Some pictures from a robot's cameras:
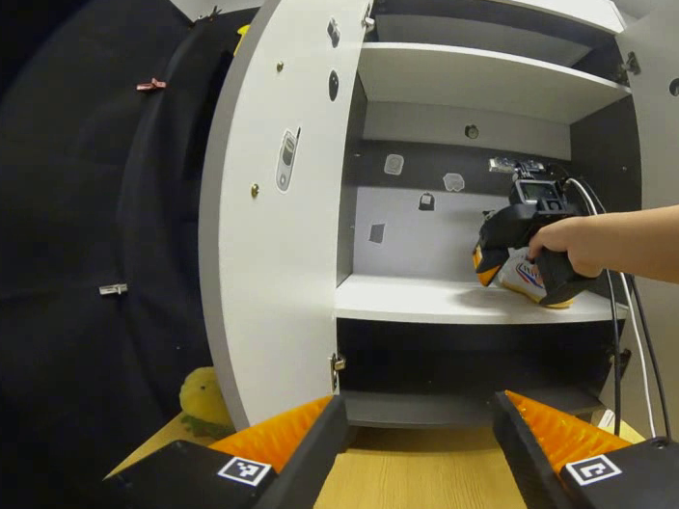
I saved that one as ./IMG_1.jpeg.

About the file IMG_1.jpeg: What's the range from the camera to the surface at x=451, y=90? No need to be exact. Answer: About 51 cm
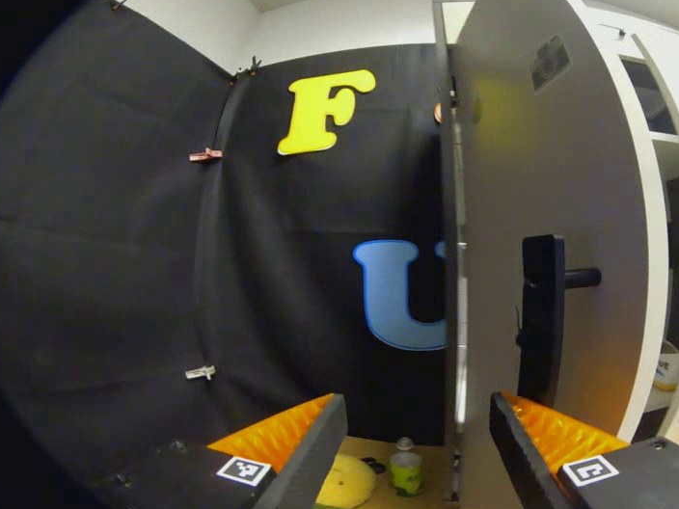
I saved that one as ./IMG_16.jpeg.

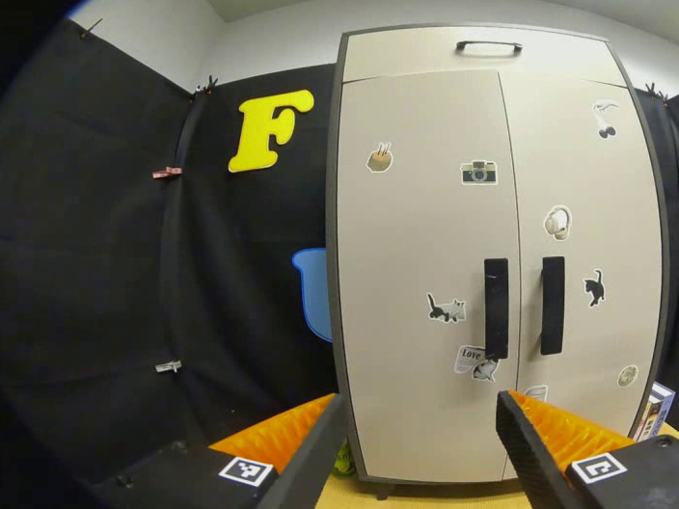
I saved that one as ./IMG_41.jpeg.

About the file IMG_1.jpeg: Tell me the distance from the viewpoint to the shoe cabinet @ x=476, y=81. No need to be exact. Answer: About 45 cm
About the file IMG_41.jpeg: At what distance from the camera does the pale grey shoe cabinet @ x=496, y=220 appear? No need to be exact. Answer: About 38 cm
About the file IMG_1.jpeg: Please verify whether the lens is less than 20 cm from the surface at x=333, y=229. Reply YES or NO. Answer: NO
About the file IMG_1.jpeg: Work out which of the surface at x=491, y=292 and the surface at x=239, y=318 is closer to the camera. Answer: The surface at x=239, y=318
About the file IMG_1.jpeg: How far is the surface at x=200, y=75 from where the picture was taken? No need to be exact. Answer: About 80 cm
